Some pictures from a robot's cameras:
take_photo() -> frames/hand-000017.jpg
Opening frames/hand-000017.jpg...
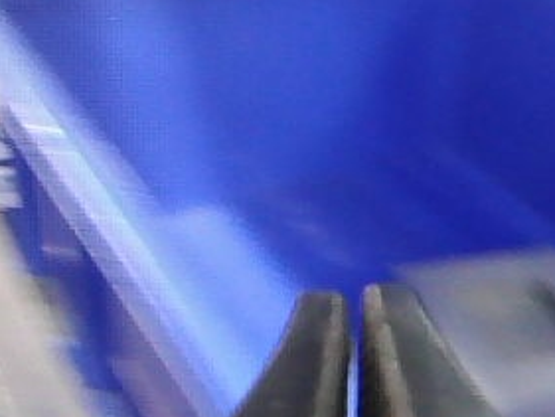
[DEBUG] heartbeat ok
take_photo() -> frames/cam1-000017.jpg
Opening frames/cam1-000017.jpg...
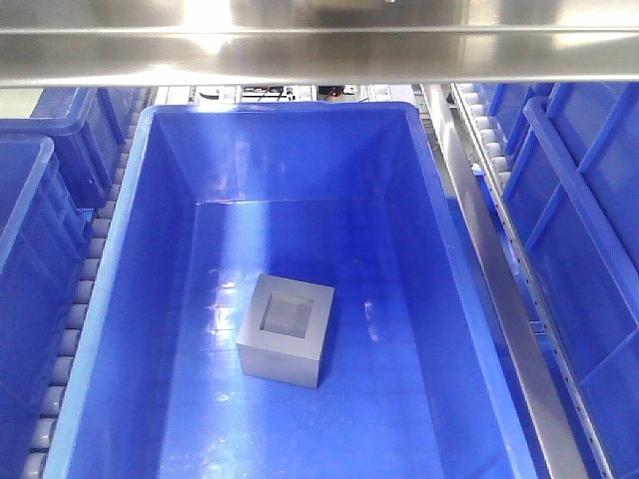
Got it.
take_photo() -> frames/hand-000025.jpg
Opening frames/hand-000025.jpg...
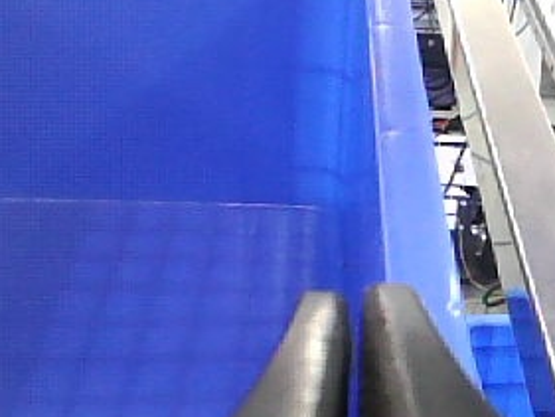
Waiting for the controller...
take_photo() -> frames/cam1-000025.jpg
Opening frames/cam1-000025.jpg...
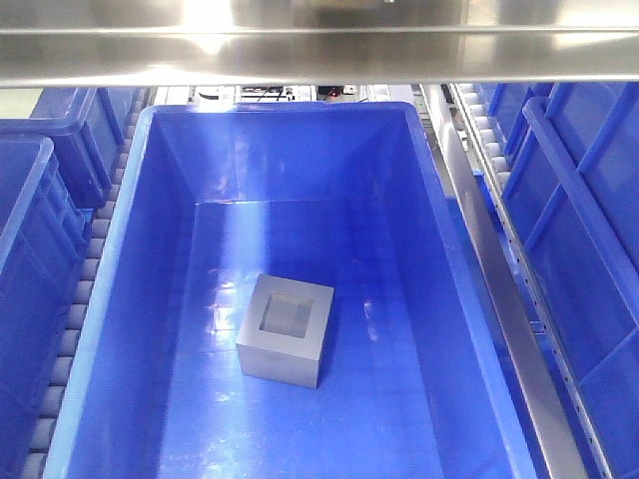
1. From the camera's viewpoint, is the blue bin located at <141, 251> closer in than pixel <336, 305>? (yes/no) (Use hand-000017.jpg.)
no
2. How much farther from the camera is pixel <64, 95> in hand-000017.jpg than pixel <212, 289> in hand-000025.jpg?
11.4 centimeters
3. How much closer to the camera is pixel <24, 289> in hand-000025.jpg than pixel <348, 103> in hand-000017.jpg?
22.1 centimeters
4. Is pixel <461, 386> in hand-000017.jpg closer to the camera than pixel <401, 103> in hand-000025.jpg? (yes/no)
yes
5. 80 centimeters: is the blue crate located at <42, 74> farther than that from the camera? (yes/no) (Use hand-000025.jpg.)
no
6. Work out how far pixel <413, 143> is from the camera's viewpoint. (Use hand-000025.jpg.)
25.0 centimeters
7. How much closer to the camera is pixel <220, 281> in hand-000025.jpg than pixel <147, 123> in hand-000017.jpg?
14.8 centimeters
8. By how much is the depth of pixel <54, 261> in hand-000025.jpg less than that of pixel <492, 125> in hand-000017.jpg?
21.4 centimeters
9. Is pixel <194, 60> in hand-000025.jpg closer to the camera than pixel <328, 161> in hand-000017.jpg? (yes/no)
yes
